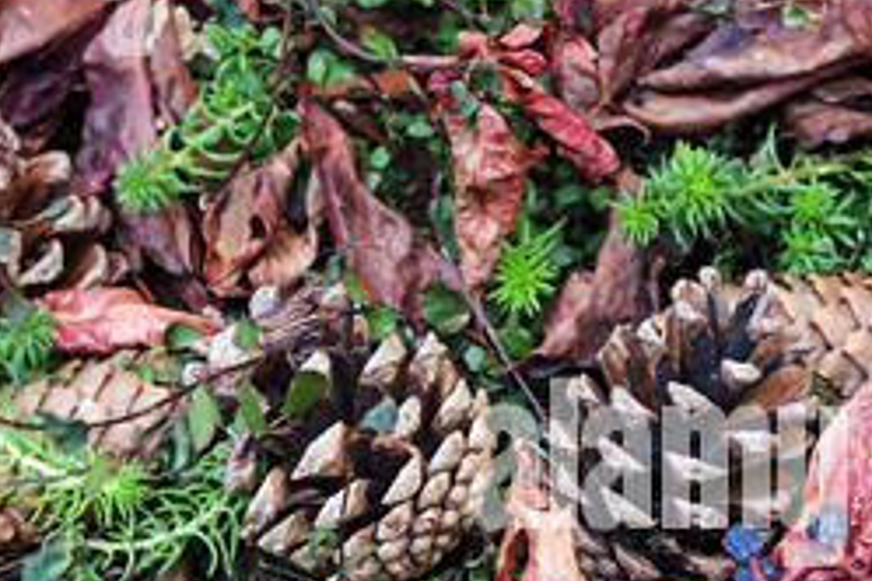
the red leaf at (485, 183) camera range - 42.4 centimeters
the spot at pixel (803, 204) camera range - 43.0 centimeters
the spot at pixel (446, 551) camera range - 41.2 centimeters
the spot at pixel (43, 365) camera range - 43.2 centimeters
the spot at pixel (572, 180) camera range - 44.0 centimeters
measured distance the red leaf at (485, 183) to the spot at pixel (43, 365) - 9.9 centimeters
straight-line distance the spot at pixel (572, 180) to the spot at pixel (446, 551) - 8.6 centimeters
